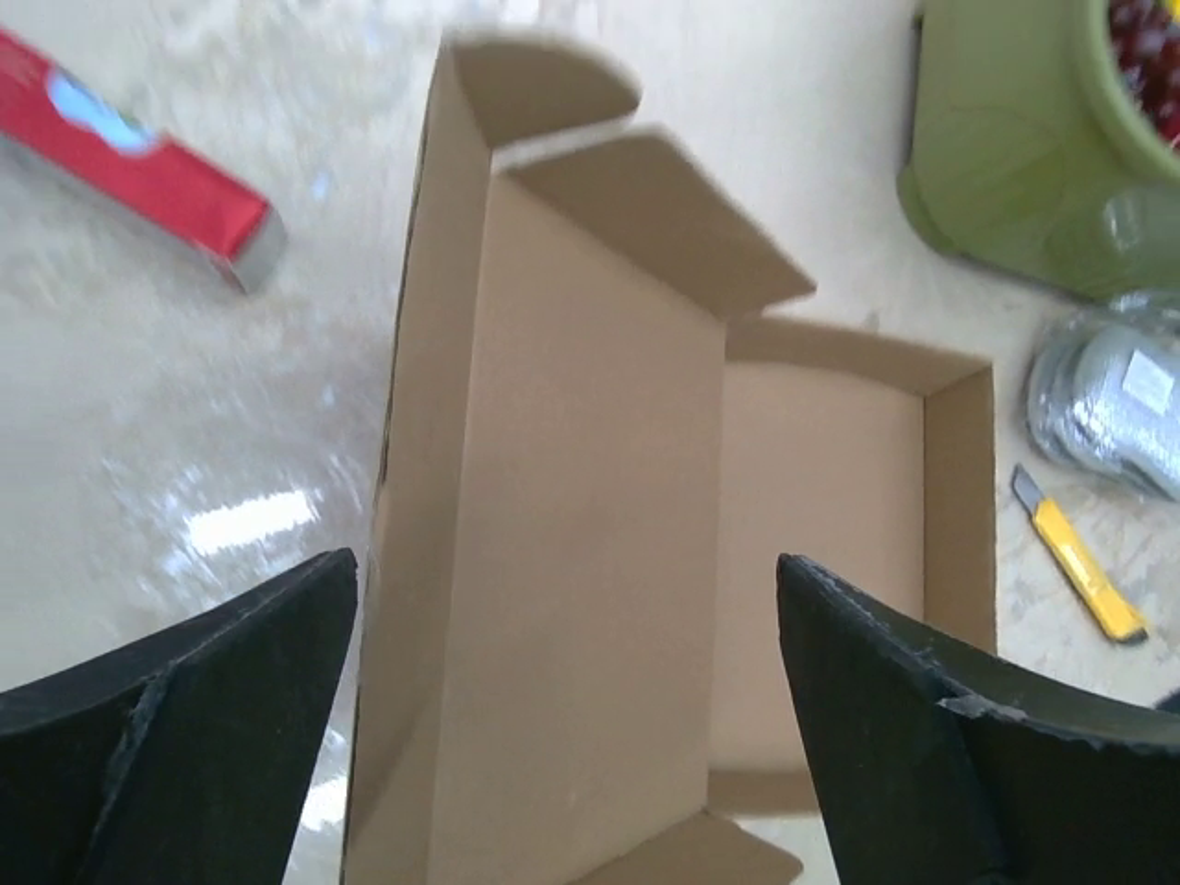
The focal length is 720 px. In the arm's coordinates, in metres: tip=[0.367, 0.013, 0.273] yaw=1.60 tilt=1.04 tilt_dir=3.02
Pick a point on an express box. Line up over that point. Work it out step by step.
Express box: pixel (609, 535)
Where the gripper would land: (500, 570)
Gap right in the picture ≈ 0.048 m
Gap up in the picture ≈ 0.015 m
Picture right, in the arm's axes = (cos(yaw), sin(yaw)) = (cos(1.60), sin(1.60)) = (-0.029, 1.000)
Picture up, in the arm's axes = (-sin(yaw), cos(yaw)) = (-1.000, -0.029)
Move = gap right · picture right + gap up · picture up = 0.048 · (-0.029, 1.000) + 0.015 · (-1.000, -0.029) = (-0.016, 0.048) m
New position = tip + move = (0.367, 0.013) + (-0.016, 0.048) = (0.351, 0.061) m
Distance to move = √((-0.016)² + 0.048²) = 0.051 m
Lined up before moving (within 0.02 m)? 0.051 ≥ 0.02, so no
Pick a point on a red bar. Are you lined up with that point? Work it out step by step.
Red bar: pixel (148, 166)
Where the gripper would land: (500, 570)
Gap right in the picture ≈ -0.154 m
Gap up in the picture ≈ 0.181 m
Picture right, in the arm's axes = (cos(yaw), sin(yaw)) = (cos(1.60), sin(1.60)) = (-0.029, 1.000)
Picture up, in the arm's axes = (-sin(yaw), cos(yaw)) = (-1.000, -0.029)
Move = gap right · picture right + gap up · picture up = -0.154 · (-0.029, 1.000) + 0.181 · (-1.000, -0.029) = (-0.177, -0.159) m
New position = tip + move = (0.367, 0.013) + (-0.177, -0.159) = (0.190, -0.146) m
Distance to move = √((-0.177)² + (-0.159)²) = 0.238 m
Lined up (within 0.02 m)? 0.238 ≥ 0.02, so no
